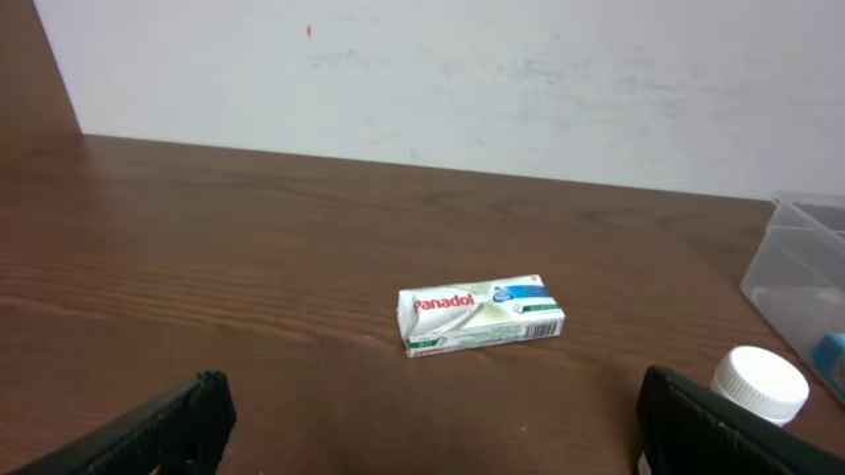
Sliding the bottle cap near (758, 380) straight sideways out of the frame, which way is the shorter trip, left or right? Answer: Right.
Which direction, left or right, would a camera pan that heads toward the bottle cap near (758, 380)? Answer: Right.
